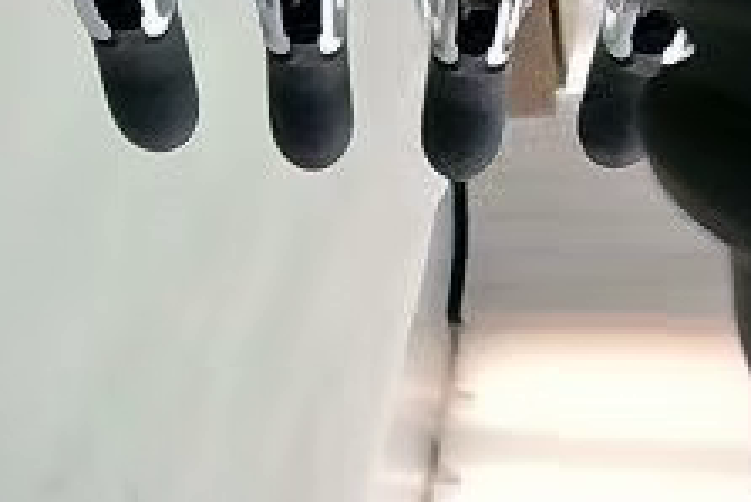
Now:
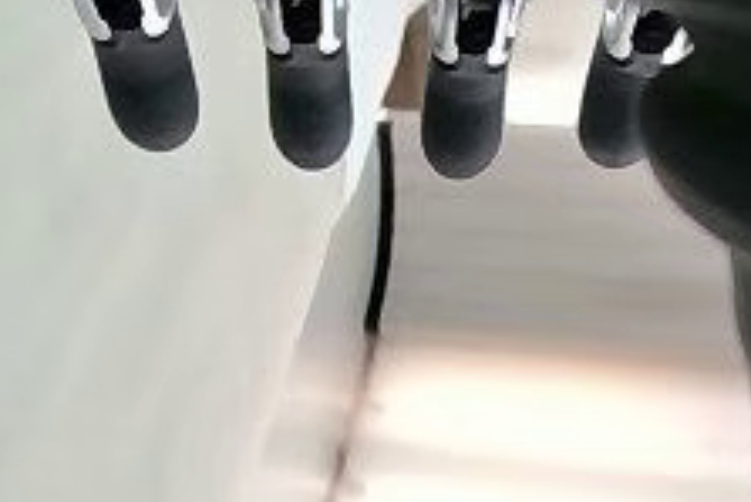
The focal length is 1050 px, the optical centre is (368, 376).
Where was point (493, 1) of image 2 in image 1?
on the gripper
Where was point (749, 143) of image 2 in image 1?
on the gripper
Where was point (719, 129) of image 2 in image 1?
on the gripper
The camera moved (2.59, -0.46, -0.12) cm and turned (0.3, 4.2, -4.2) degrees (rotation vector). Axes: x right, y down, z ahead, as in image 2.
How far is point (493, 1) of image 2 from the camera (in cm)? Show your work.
In image 1: it moves with the camera, so can't triangulate
Estimated depth ~ 16.2 cm
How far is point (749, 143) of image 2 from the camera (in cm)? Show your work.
In image 1: it moves with the camera, so can't triangulate
Estimated depth ~ 6.6 cm
